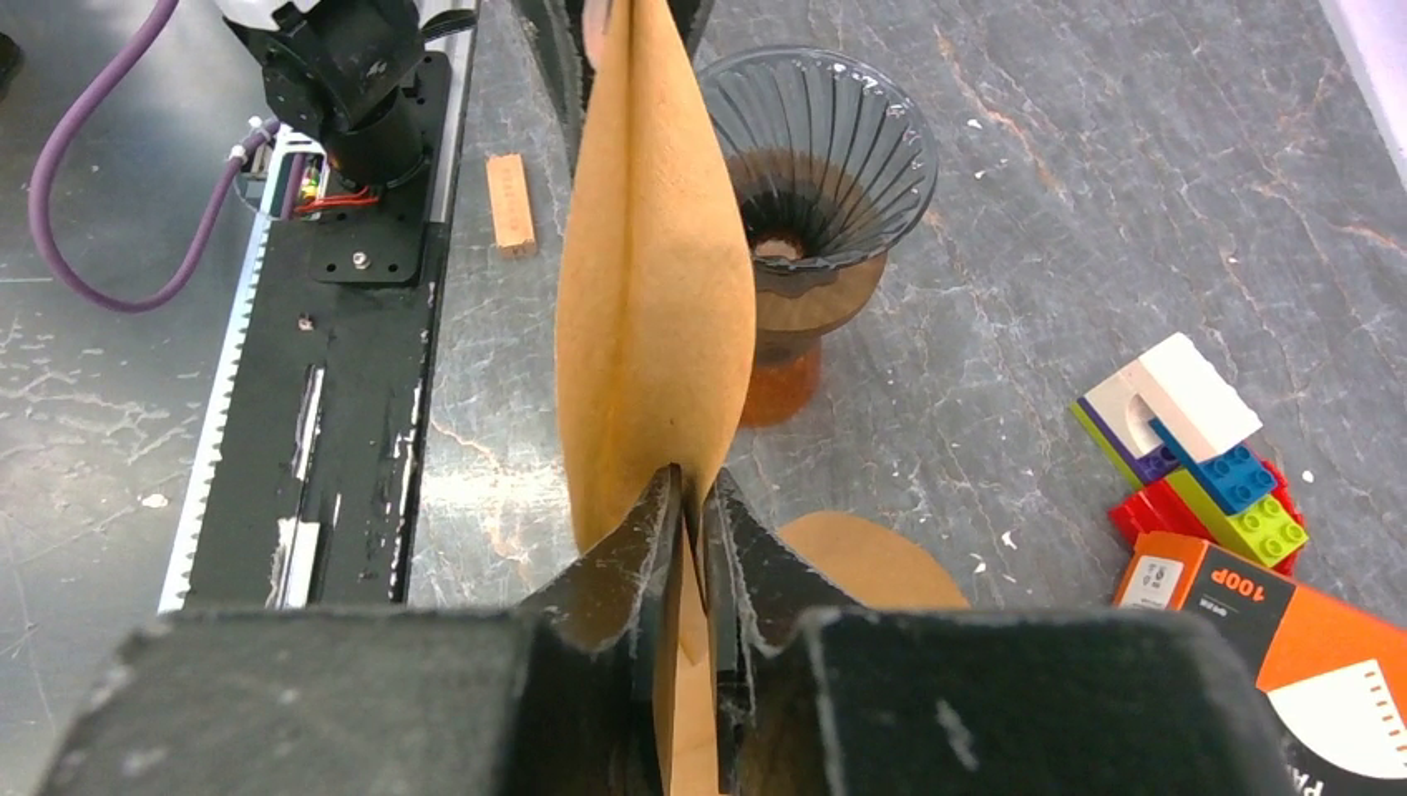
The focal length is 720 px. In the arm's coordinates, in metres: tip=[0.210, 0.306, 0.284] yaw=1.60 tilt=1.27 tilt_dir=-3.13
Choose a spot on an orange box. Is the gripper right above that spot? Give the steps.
Orange box: at (1321, 650)
Spot straight below the gripper: (692, 480)
Gap right in the image ~ 0.304 m
Gap up in the image ~ -0.025 m
Image right, in the arm's axes = (cos(yaw), sin(yaw)) = (cos(1.60), sin(1.60)) = (-0.029, 1.000)
Image up, in the arm's axes = (-sin(yaw), cos(yaw)) = (-1.000, -0.029)
Move = gap right * image right + gap up * image up = 0.304 * (-0.029, 1.000) + (-0.025) * (-1.000, -0.029) = (0.016, 0.305) m
Goal = tip + move = (0.210, 0.306) + (0.016, 0.305) = (0.226, 0.611) m
Distance to move = sqrt(0.016**2 + 0.305**2) = 0.305 m
Lined up (within 0.02 m)? 0.305 >= 0.02, so no
